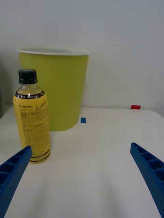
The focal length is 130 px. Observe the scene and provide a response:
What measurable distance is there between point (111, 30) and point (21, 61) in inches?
12.08

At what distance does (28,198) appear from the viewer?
24.2 centimetres

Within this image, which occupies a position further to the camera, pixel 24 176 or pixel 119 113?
pixel 119 113

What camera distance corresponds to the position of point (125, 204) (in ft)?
0.796

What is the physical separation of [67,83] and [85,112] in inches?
8.53

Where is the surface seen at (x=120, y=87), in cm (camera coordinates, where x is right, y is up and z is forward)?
(15.8, 9.0, 54.0)

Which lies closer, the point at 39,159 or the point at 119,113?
the point at 39,159

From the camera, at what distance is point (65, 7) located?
1.338ft

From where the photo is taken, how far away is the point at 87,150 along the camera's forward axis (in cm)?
35.7

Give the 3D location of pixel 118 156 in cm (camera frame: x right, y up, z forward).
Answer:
(9.6, -12.2, 34.4)

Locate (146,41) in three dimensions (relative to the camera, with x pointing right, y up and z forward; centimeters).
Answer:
(22.5, 23.6, 46.0)

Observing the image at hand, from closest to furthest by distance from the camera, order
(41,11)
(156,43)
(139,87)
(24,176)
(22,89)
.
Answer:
(22,89) < (24,176) < (41,11) < (156,43) < (139,87)

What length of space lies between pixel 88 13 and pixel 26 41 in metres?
0.221

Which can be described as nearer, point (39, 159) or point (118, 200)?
point (118, 200)

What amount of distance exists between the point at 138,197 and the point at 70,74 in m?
0.305

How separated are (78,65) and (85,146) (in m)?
0.216

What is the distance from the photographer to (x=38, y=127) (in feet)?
0.857

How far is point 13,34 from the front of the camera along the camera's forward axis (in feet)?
1.436

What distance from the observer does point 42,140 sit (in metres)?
0.283

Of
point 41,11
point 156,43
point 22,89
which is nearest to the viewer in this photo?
point 22,89

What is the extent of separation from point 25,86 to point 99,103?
15.06 inches

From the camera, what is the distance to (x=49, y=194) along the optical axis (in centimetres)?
25.0

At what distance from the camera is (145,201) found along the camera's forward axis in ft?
0.818
